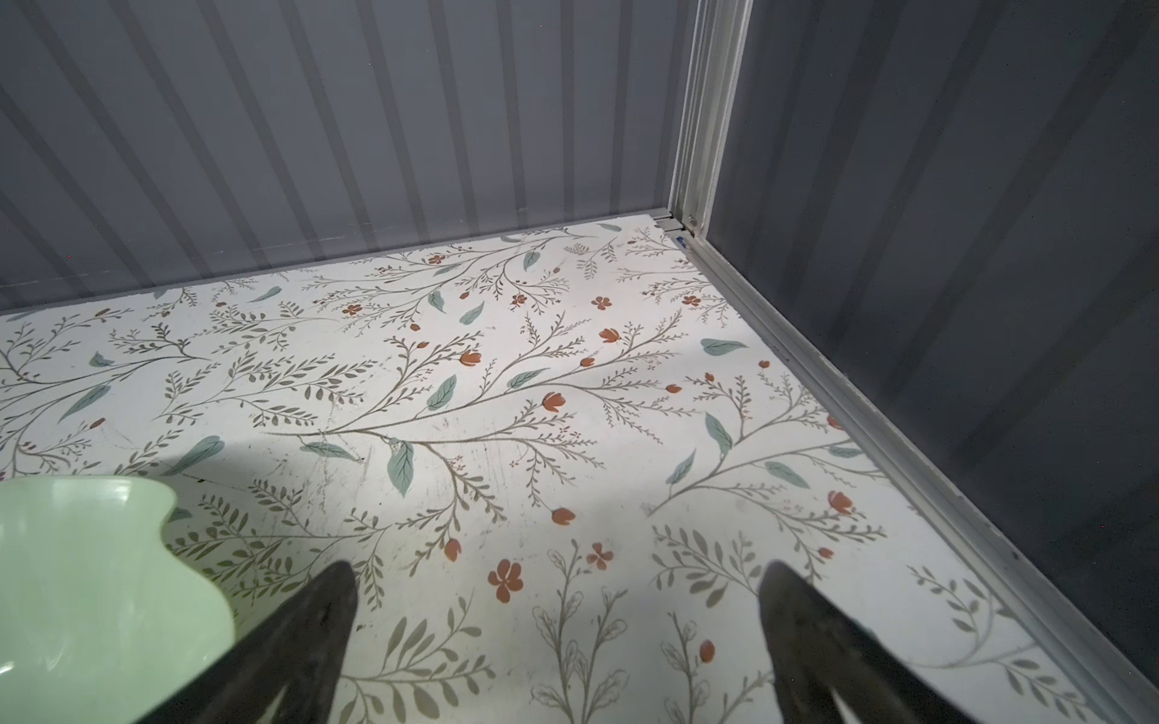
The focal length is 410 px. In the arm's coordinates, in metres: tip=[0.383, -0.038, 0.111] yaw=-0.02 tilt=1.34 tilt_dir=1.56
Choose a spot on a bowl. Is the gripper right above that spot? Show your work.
Bowl: pixel (94, 565)
Spot straight below the gripper: (561, 702)
Gap right in the picture ~ -0.181 m
Gap up in the picture ~ 0.032 m
Picture right, in the arm's axes = (cos(yaw), sin(yaw)) = (cos(-0.02), sin(-0.02)) = (1.000, -0.020)
Picture up, in the arm's axes = (-sin(yaw), cos(yaw)) = (0.020, 1.000)
Move = gap right * picture right + gap up * picture up = -0.181 * (1.000, -0.020) + 0.032 * (0.020, 1.000) = (-0.180, 0.036) m
Goal = tip + move = (0.383, -0.038) + (-0.180, 0.036) = (0.203, -0.002) m
Length of the move = sqrt((-0.180)**2 + 0.036**2) = 0.184 m
Lined up (within 0.02 m)? 0.184 >= 0.02, so no
